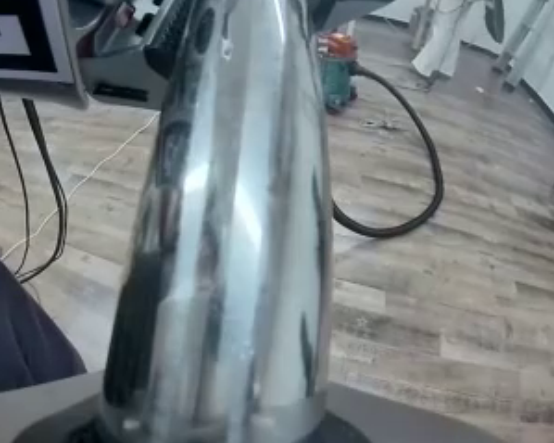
Question: In terms of depth, which comes first from the camera: the surface at column 404, row 167 or the surface at column 421, row 403?
Answer: The surface at column 421, row 403

Question: Estimate the distance from the camera to the surface at column 399, row 369. Report lengths in metres.
Answer: 0.85 meters

Question: Out of the surface at column 390, row 112 and the surface at column 339, row 165, which one is the farther away?
Answer: The surface at column 390, row 112

Question: What's the distance to the surface at column 388, row 143 from the camera position, in metres?
Answer: 1.58 meters

